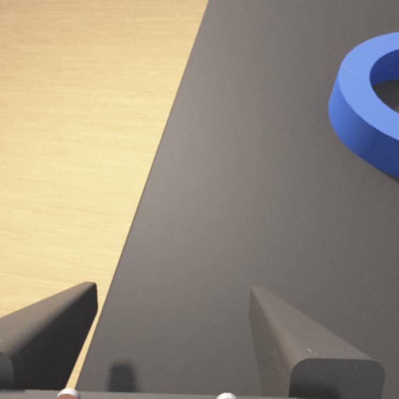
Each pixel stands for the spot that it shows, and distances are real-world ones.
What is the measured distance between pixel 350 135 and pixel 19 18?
2.329 meters

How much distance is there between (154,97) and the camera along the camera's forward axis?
4.440 ft

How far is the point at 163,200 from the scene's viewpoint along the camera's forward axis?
181mm

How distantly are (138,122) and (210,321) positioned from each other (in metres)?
1.218

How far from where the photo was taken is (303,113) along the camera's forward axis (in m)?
0.209

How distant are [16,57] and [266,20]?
5.910 feet

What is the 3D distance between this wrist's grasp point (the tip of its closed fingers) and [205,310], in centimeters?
2.2

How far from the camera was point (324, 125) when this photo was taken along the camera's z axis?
0.659 ft

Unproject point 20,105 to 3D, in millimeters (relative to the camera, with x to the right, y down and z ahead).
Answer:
(-812, -426, 1409)

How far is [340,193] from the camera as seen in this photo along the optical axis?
172 mm

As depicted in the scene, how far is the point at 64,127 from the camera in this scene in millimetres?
1301

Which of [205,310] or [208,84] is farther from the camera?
[208,84]

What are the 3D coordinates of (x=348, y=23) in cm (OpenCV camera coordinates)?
(12.6, -14.8, 26.2)

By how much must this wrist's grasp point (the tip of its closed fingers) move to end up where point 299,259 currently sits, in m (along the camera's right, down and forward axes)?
(0.060, -0.012, 0.024)

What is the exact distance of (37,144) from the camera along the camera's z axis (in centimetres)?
125.7

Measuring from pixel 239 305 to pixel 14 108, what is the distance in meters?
1.589

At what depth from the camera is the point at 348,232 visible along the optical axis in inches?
6.27

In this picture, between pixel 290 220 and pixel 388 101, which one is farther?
pixel 388 101

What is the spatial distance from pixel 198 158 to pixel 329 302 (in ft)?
0.356

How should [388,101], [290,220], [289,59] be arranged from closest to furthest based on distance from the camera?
1. [290,220]
2. [388,101]
3. [289,59]

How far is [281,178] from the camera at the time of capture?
181 mm

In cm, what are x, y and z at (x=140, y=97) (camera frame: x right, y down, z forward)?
(-25.8, -45.0, 136.3)

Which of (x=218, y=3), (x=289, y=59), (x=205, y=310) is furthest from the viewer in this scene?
(x=218, y=3)

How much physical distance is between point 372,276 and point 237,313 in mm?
66

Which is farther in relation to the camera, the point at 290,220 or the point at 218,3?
the point at 218,3
